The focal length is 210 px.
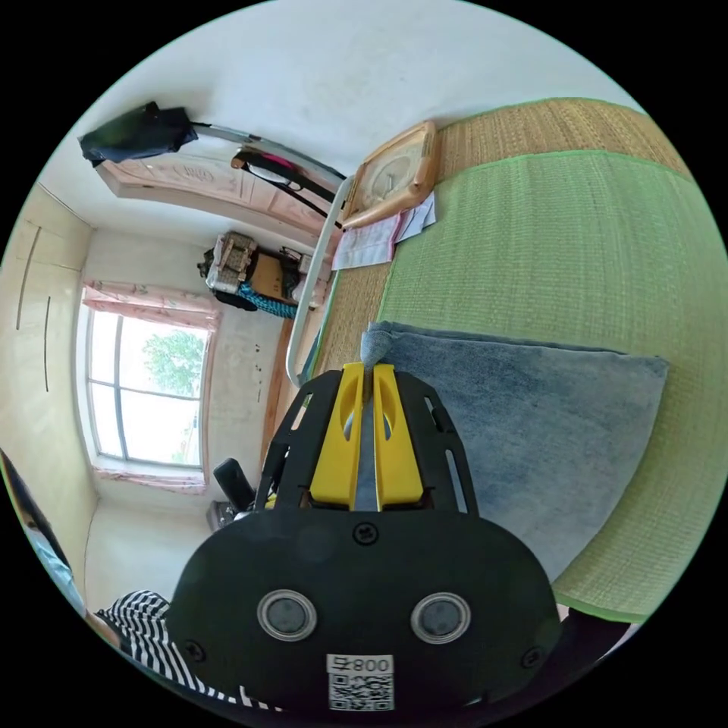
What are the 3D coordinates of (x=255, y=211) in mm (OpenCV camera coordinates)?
(-1237, -1761, 1789)

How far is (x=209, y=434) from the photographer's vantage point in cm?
335.2

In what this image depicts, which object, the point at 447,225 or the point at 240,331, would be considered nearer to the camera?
the point at 447,225

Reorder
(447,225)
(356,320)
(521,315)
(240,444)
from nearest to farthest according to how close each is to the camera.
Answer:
(521,315) → (447,225) → (356,320) → (240,444)

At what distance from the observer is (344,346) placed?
2.830ft

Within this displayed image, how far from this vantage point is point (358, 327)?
81.0cm

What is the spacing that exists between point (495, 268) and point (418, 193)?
0.414 m

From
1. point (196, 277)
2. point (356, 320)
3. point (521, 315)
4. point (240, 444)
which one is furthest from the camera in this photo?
point (240, 444)

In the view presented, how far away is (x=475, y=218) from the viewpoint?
0.461 metres

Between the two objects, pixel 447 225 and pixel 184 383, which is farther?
pixel 184 383

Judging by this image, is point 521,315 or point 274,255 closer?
point 521,315

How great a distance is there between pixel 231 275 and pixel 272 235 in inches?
28.10

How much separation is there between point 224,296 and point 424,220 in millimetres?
3302

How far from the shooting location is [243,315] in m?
3.236

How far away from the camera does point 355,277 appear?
0.886 metres

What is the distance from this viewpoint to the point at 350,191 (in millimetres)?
908

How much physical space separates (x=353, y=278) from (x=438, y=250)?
436 mm

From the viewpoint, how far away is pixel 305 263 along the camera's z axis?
2.609m

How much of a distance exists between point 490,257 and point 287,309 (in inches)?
122.35

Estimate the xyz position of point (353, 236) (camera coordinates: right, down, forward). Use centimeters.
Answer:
(-6.6, -63.9, 91.0)

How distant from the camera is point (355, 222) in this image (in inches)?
32.85

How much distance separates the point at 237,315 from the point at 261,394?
1.526 meters

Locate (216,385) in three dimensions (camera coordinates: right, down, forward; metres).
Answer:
(-2.703, 0.268, 3.268)
